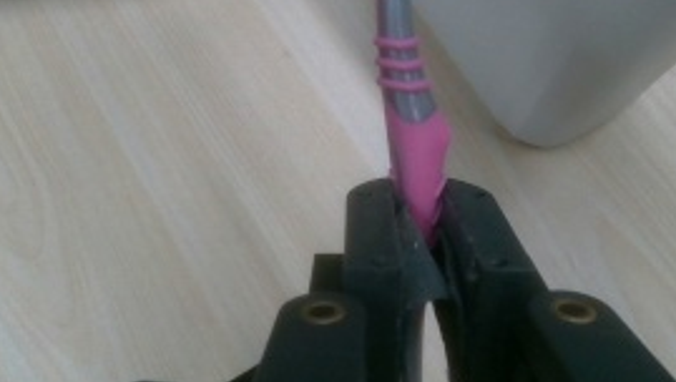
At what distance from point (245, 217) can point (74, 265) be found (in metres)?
0.07

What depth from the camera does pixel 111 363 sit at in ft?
0.66

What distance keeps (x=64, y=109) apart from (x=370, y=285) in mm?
202

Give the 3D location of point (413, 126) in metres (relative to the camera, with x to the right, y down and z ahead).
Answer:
(0.013, -0.011, 0.093)

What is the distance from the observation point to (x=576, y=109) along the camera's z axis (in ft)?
0.62

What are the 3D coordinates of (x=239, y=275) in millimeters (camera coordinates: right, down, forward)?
(-37, 32, 212)

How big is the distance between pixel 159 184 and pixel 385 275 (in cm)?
16.7

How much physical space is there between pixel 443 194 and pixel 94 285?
161 millimetres

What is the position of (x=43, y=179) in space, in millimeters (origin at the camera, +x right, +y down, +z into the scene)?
(-117, -5, 223)

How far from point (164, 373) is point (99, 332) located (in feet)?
0.10

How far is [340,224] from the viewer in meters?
0.22

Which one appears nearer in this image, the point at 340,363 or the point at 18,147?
the point at 340,363

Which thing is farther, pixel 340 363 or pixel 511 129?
pixel 511 129

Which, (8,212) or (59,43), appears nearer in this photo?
(8,212)

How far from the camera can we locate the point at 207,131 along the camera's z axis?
0.23 metres

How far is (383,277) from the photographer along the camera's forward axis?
75mm

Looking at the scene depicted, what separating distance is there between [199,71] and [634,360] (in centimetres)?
21.2

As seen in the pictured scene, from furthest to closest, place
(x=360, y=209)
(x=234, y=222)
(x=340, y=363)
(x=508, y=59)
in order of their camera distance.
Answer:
(x=234, y=222) → (x=508, y=59) → (x=360, y=209) → (x=340, y=363)

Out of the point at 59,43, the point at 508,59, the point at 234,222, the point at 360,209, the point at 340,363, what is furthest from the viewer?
the point at 59,43

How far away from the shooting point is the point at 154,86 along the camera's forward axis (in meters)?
0.23

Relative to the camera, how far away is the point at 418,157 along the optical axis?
9.4 cm

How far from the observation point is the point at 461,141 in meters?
0.23

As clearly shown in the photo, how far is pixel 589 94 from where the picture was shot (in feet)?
0.58
